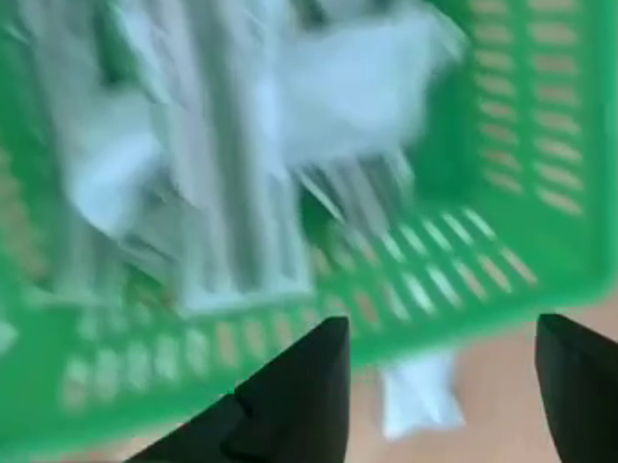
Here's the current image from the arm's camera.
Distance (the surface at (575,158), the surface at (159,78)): 0.10 m
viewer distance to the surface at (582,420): 0.08 m
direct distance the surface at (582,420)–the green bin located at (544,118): 0.08 m
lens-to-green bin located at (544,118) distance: 0.14 m
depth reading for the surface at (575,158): 0.13 m
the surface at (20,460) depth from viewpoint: 0.13 m
